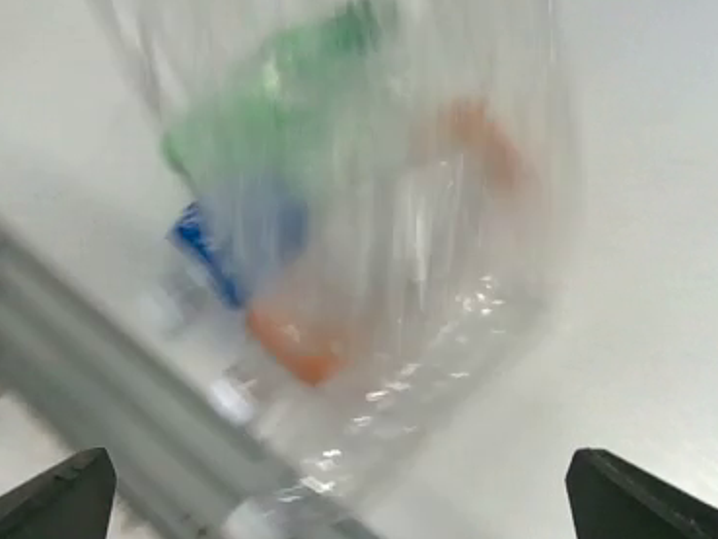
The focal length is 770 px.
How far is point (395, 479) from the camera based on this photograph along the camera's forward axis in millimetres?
406

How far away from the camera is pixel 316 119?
0.456m

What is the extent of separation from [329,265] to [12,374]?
263 mm

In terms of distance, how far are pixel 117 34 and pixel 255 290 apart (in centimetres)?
30.1

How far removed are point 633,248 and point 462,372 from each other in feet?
0.373

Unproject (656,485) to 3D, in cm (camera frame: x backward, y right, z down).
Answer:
(-11.6, 4.6, 3.4)

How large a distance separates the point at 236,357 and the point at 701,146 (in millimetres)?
292

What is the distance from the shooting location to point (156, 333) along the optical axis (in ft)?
1.622

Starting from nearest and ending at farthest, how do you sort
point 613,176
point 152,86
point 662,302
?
point 662,302, point 613,176, point 152,86

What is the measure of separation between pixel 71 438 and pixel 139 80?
0.271m

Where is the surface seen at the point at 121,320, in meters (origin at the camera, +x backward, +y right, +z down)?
(-0.508, -0.159, 0.034)

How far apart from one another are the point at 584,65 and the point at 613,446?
229 mm

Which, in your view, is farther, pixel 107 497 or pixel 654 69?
pixel 654 69

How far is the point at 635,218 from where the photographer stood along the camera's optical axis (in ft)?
1.385

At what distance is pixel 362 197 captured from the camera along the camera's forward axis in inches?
17.13

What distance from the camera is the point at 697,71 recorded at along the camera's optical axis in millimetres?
446

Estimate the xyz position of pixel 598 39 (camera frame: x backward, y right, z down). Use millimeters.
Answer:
(-475, 144, -137)

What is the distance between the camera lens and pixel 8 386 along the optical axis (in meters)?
0.519

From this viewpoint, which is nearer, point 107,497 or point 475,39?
point 107,497

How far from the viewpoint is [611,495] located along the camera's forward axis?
0.400 feet

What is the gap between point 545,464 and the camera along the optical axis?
1.263 feet

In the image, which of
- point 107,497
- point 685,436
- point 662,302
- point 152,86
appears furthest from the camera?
point 152,86

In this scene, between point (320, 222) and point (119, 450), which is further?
point (119, 450)
